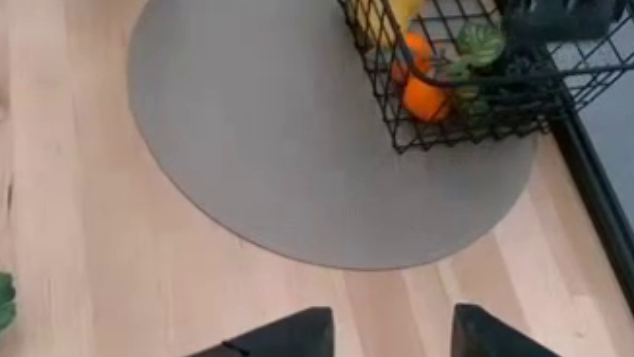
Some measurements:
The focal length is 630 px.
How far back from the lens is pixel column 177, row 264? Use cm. 46.2 centimetres from the camera.
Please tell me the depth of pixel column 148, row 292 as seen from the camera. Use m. It's 0.447 metres away.
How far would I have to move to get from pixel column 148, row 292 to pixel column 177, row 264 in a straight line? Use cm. They're about 3.0 centimetres apart.
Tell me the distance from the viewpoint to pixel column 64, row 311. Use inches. Close to 16.8 inches.
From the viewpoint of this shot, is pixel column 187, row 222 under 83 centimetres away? yes
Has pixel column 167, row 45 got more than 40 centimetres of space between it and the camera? yes
